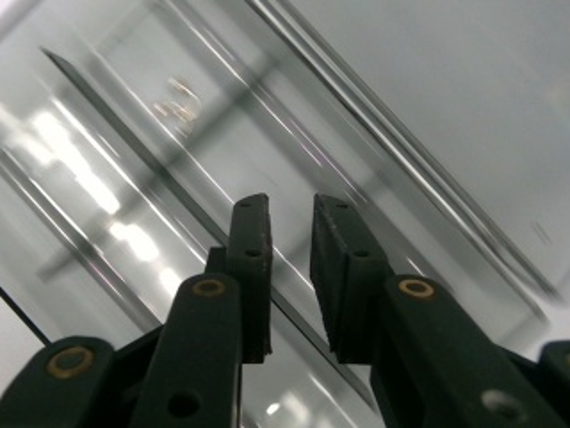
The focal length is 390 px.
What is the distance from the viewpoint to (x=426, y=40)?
6.34 inches

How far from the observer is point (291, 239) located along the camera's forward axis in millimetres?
163

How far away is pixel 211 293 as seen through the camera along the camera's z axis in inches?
2.65

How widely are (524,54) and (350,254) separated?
141 mm

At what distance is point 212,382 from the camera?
0.159 feet

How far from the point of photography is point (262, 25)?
158 mm

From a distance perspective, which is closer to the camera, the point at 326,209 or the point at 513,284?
the point at 326,209

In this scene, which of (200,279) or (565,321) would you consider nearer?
(200,279)

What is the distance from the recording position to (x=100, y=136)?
0.158m

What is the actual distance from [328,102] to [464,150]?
59 mm

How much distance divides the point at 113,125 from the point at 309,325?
0.118 metres

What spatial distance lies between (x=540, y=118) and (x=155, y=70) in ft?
0.523

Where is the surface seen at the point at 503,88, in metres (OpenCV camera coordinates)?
(0.088, -0.051, 0.163)

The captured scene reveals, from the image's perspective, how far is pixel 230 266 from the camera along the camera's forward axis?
0.075 meters

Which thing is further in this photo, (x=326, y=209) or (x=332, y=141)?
(x=332, y=141)

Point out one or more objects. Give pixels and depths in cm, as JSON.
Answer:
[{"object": "box", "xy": [237, 134], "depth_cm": 16.0}]

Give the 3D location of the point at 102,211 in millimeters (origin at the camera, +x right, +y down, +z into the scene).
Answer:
(-78, -1, 159)

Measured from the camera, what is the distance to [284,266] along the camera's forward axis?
6.45 inches
